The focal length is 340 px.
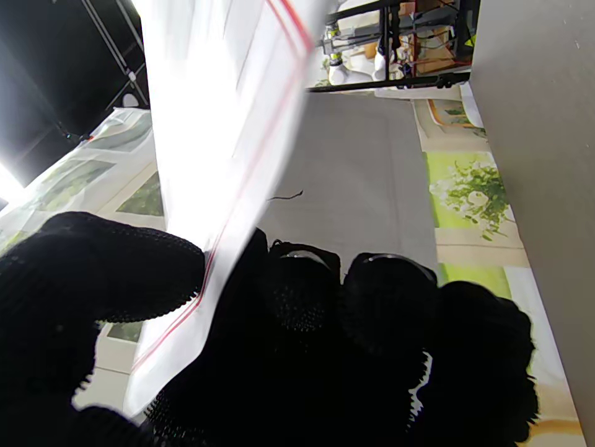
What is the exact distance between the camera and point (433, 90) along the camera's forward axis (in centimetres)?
98.7

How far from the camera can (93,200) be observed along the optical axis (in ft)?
2.62

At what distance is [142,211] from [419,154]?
623 millimetres

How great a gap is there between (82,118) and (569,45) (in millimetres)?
3318

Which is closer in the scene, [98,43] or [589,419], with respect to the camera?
[589,419]

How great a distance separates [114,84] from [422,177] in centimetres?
332.3

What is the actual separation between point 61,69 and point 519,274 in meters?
3.33

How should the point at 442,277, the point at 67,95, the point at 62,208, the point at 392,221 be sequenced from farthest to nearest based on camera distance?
the point at 67,95, the point at 62,208, the point at 392,221, the point at 442,277

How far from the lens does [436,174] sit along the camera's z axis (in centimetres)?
71.1

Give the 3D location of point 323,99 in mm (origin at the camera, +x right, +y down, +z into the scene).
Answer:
(72, -366, 1042)

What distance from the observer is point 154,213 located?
728 mm

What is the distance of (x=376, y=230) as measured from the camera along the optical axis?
610mm

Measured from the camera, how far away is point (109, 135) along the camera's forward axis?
109.9 centimetres

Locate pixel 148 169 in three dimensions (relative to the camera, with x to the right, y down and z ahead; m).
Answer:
(-0.403, -0.145, 0.880)

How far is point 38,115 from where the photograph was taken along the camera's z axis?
2456mm

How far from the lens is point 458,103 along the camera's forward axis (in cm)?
89.8

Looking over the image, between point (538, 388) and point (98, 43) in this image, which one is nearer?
point (538, 388)
